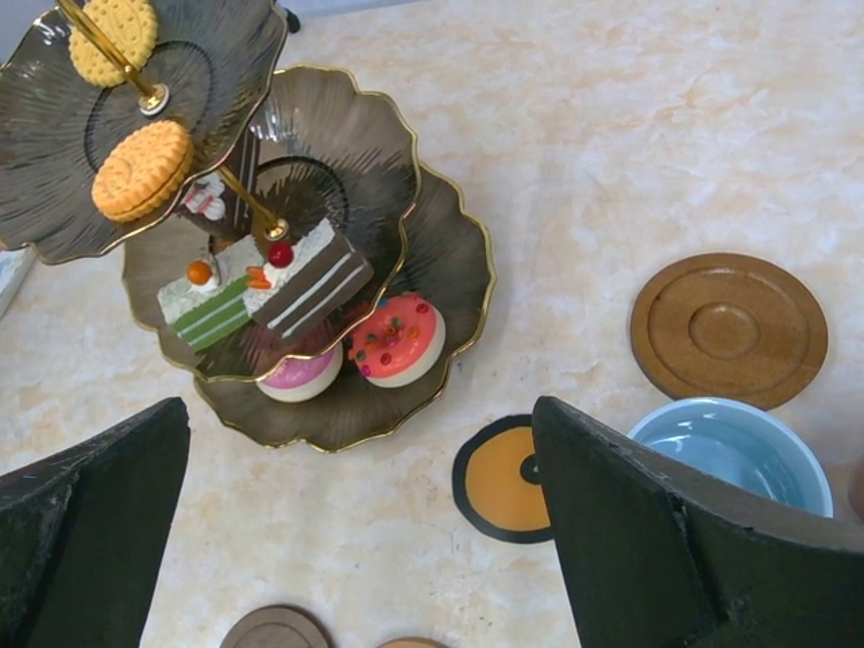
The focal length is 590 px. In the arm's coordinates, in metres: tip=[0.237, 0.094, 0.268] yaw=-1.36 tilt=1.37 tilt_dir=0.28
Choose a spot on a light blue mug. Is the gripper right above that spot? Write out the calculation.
Light blue mug: at (710, 432)
Where the gripper would land: (495, 546)
Error right in the image ≈ 0.128 m
Error up in the image ≈ 0.048 m
Image right, in the arm's axes = (cos(yaw), sin(yaw)) = (cos(-1.36), sin(-1.36)) = (0.209, -0.978)
Image up, in the arm's axes = (-sin(yaw), cos(yaw)) = (0.978, 0.209)
Move = error right * image right + error up * image up = 0.128 * (0.209, -0.978) + 0.048 * (0.978, 0.209) = (0.074, -0.115) m
New position = tip + move = (0.237, 0.094) + (0.074, -0.115) = (0.311, -0.021) m
Length of the move = sqrt(0.074^2 + (-0.115)^2) = 0.137 m
Lined up (within 0.02 m)? 0.137 >= 0.02, so no
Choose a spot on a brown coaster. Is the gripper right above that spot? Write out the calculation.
Brown coaster: at (726, 320)
Where the gripper would land: (495, 546)
Error right in the image ≈ 0.161 m
Error up in the image ≈ 0.128 m
Image right, in the arm's axes = (cos(yaw), sin(yaw)) = (cos(-1.36), sin(-1.36)) = (0.209, -0.978)
Image up, in the arm's axes = (-sin(yaw), cos(yaw)) = (0.978, 0.209)
Move = error right * image right + error up * image up = 0.161 * (0.209, -0.978) + 0.128 * (0.978, 0.209) = (0.159, -0.131) m
New position = tip + move = (0.237, 0.094) + (0.159, -0.131) = (0.396, -0.037) m
Length of the move = sqrt(0.159^2 + (-0.131)^2) = 0.206 m
Lined up (within 0.02 m)? 0.206 >= 0.02, so no
